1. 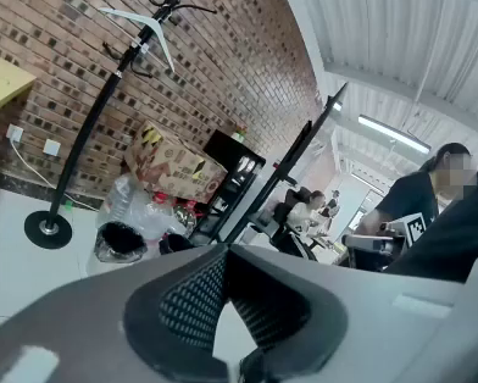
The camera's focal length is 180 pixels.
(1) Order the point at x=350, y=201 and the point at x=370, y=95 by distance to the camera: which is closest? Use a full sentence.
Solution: Comparing the point at x=350, y=201 and the point at x=370, y=95, the smaller distance from the camera belongs to the point at x=370, y=95.
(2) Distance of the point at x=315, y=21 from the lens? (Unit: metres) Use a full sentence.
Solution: Along the camera's viewing axis, the point at x=315, y=21 is 1.64 metres out.
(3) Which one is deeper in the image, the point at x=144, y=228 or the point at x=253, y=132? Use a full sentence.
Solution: When the point at x=253, y=132 and the point at x=144, y=228 are compared by camera distance, the farther is the point at x=253, y=132.
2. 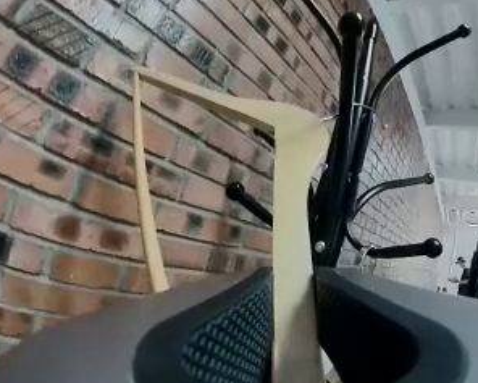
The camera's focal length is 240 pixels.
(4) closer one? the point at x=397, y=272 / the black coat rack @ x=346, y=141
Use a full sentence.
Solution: For the point at x=397, y=272 versus the black coat rack @ x=346, y=141, closer to the camera is the black coat rack @ x=346, y=141.
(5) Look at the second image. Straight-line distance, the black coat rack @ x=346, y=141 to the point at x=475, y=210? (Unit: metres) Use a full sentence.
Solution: Between the black coat rack @ x=346, y=141 and the point at x=475, y=210, the distance is 5.36 metres.
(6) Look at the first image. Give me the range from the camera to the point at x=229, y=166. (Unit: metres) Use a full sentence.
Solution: In camera coordinates, the point at x=229, y=166 has a depth of 1.43 metres.
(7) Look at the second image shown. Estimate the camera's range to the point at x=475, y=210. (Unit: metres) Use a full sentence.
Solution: The point at x=475, y=210 appears at a camera distance of 3.35 metres.
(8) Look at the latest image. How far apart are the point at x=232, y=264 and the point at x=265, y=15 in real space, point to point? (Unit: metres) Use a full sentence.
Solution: The point at x=265, y=15 lies at a distance from the point at x=232, y=264 of about 0.61 metres.
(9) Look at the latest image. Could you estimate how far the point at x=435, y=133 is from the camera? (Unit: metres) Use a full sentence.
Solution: The range from the camera to the point at x=435, y=133 is 2.39 metres.
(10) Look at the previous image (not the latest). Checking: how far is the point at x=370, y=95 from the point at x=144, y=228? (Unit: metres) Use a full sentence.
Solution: In the real scene, the point at x=370, y=95 and the point at x=144, y=228 are separated by 3.52 metres, point to point.
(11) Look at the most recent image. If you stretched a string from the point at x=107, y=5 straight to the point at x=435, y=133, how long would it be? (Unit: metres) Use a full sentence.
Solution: The Euclidean distance from the point at x=107, y=5 to the point at x=435, y=133 measures 3.43 metres.
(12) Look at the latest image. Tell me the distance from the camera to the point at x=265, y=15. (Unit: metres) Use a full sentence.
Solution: The point at x=265, y=15 appears at a camera distance of 0.50 metres.
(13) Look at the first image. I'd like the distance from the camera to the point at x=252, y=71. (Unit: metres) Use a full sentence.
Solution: Along the camera's viewing axis, the point at x=252, y=71 is 1.43 metres out.
